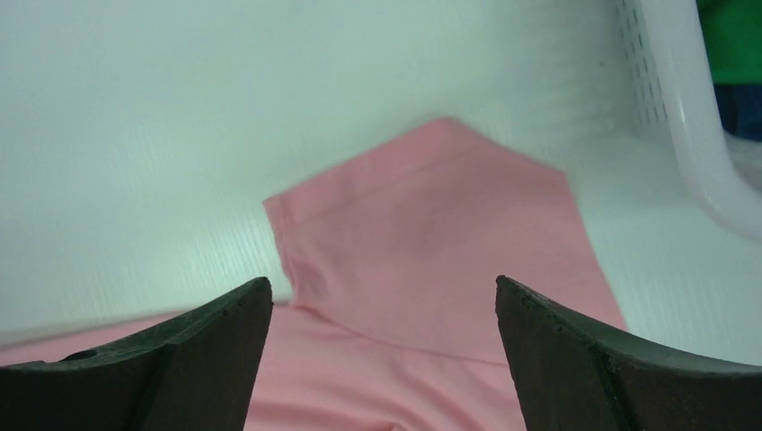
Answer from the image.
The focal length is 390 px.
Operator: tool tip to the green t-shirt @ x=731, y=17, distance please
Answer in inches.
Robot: Around 7.0 in, I'd say.
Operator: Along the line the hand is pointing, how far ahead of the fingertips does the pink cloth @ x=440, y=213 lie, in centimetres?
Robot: 8.0 cm in the pointing direction.
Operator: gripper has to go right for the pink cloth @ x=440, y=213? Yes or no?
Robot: Yes
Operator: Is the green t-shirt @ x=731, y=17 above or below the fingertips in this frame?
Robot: The green t-shirt @ x=731, y=17 appears above the fingertips in the frame.
